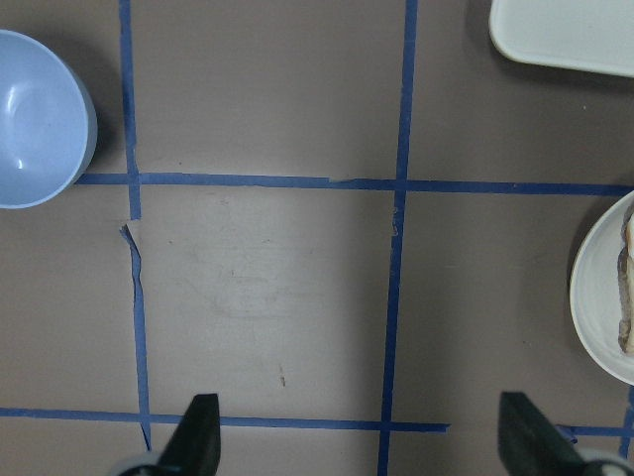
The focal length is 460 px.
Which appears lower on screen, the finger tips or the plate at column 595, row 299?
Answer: The finger tips.
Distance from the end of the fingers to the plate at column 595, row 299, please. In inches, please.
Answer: 14.3 in.
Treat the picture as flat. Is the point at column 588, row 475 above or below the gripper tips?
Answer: Below.
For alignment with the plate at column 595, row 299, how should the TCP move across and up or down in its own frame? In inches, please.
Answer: Right 9.6 in, then down 1.1 in.
